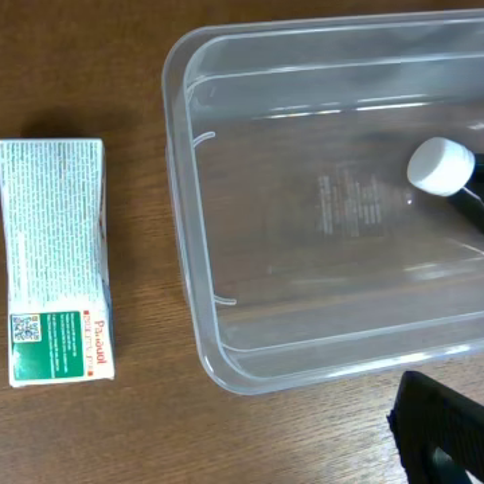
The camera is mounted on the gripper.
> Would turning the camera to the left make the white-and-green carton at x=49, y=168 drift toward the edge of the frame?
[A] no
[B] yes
[A]
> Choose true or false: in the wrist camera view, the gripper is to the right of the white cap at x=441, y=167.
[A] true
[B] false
[B]
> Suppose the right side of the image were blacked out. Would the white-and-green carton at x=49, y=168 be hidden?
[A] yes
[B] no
[B]
